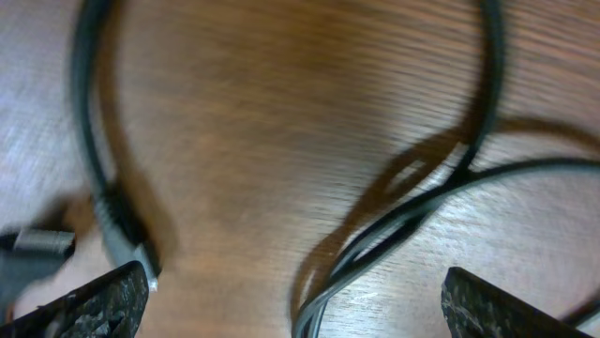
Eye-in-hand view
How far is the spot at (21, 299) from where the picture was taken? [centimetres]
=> Looks like 13.2 cm.
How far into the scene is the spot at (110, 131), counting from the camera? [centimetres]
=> I'd estimate 9.7 cm.
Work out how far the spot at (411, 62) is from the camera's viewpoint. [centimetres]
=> 8.9 cm or so.
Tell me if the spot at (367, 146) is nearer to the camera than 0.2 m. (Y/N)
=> Y
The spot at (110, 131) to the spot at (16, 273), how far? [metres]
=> roughly 0.069 m
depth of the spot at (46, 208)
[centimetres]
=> About 11.0 cm from the camera.
